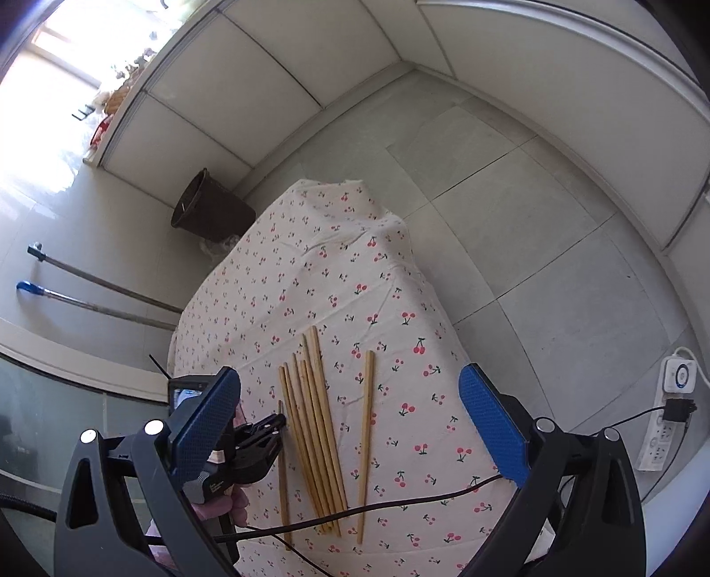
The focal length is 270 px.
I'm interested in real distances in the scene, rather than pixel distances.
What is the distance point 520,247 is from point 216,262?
1.066m

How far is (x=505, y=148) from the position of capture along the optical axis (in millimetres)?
555

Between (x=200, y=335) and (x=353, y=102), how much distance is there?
105.4cm

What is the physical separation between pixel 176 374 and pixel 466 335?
2.211ft

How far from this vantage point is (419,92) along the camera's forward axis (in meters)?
0.804

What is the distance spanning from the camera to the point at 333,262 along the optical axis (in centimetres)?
37.9

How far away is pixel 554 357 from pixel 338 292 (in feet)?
1.318

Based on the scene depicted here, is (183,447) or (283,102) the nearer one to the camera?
(183,447)

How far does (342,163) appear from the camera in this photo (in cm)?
88.2

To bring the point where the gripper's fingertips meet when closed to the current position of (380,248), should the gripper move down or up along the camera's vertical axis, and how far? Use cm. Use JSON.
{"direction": "up", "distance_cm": 9.4}

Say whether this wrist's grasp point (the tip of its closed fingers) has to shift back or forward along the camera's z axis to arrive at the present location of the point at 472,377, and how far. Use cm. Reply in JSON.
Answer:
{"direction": "back", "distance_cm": 3.0}

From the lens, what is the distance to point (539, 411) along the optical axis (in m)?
0.367

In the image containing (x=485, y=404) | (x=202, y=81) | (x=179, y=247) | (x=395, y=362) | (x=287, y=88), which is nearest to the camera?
(x=485, y=404)

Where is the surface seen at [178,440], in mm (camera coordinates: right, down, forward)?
(-52, 44, 61)

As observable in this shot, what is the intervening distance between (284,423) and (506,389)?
1.261ft

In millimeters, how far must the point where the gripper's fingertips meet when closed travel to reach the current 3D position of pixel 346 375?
189

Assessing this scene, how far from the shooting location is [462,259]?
0.547 meters

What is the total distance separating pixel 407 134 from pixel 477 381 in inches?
34.20

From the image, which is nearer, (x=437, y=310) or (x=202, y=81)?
(x=437, y=310)

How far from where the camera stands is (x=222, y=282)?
52.5 centimetres

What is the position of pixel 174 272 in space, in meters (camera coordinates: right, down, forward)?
(-0.698, -0.082, 0.927)

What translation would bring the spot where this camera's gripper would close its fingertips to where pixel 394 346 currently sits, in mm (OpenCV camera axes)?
(47, 21, 159)

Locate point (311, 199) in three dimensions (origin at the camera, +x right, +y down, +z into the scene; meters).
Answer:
(-0.068, -0.164, 0.459)

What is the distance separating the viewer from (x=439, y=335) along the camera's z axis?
0.281 metres

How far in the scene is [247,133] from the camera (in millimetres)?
930

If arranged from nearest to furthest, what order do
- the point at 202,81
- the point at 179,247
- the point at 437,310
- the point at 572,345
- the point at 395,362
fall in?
the point at 395,362 → the point at 437,310 → the point at 572,345 → the point at 202,81 → the point at 179,247

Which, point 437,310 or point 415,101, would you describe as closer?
point 437,310
